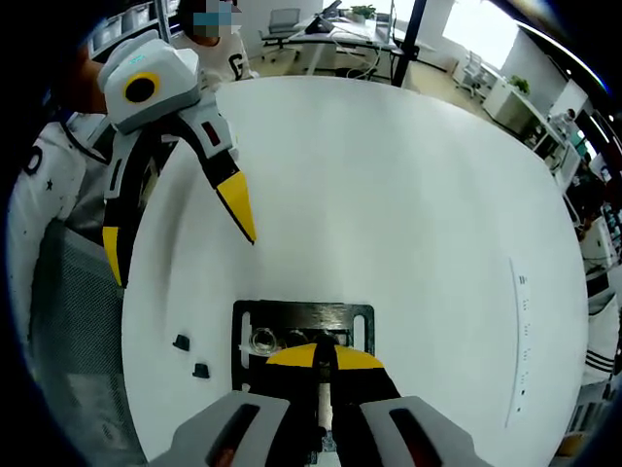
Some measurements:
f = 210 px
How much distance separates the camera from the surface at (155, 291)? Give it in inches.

7.5in from the camera.

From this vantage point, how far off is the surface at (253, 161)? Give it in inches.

I'd say 10.4in.

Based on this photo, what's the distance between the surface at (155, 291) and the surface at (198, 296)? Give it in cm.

Roughly 6.8cm in a straight line.

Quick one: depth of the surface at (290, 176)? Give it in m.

The camera is 0.255m from the surface at (290, 176).

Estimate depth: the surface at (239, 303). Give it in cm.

Somewhere near 19.0cm.

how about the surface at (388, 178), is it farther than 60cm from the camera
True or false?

false

